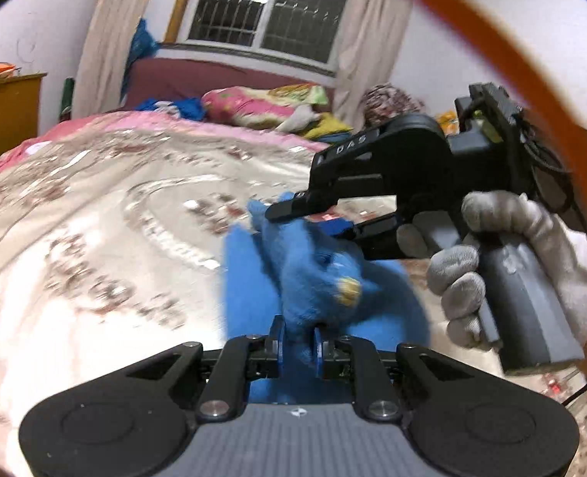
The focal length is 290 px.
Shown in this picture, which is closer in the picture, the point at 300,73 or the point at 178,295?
the point at 178,295

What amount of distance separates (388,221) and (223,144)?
619 mm

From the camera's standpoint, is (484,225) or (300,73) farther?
(300,73)

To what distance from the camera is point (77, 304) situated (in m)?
0.178

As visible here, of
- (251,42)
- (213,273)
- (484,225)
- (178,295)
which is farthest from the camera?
(251,42)

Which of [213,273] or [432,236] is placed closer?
[432,236]

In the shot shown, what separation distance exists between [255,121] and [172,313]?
1.565m

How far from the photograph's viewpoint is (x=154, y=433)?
1.73 inches

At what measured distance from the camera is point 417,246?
21.4cm

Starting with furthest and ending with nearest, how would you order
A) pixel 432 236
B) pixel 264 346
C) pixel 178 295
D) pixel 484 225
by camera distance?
pixel 178 295
pixel 432 236
pixel 484 225
pixel 264 346

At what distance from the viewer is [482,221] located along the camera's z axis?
14.3 centimetres

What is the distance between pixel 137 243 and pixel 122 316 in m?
0.108

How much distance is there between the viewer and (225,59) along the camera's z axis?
6.127 feet

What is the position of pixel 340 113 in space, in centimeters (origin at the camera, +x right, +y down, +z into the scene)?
(35.2, -96.5, 204.6)

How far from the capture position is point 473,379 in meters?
0.061

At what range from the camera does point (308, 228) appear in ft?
0.704

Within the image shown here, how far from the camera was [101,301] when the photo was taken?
7.45 inches

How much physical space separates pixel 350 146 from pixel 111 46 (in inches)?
90.40

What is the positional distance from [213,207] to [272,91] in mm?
1767

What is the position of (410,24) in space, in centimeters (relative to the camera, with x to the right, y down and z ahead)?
(100.4, -190.3, 184.1)

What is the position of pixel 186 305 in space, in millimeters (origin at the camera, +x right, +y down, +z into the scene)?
(-87, 53, 218)

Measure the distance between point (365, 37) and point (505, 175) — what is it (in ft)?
7.469

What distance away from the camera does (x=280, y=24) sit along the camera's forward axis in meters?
1.920
